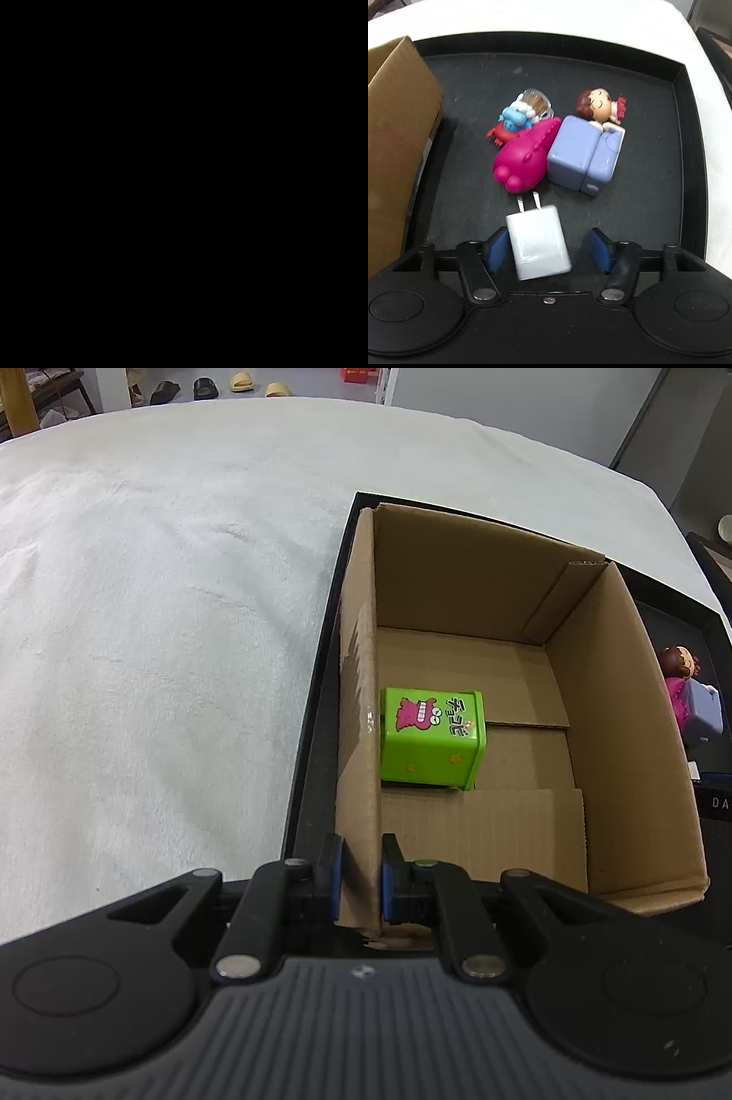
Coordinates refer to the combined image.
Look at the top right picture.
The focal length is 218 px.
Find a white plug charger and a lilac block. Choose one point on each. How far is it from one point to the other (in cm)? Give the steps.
White plug charger: pixel (538, 244), depth ≈ 12.7 cm
Lilac block: pixel (586, 158), depth ≈ 12.4 cm
Difference in the image plane ≈ 5.8 cm
Depth difference = 12.7 - 12.4 = 0.3 cm
Distance = sqrt(difference in the image plane^2 + depth difference^2) = sqrt(5.8^2 + 0.3^2) = 5.8 cm
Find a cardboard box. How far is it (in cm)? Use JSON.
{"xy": [373, 149], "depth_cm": 9.0}
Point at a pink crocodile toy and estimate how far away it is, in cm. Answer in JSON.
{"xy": [524, 162], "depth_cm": 13.0}
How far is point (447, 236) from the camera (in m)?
0.143
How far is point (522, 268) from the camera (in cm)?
12.1
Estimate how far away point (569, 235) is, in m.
0.145
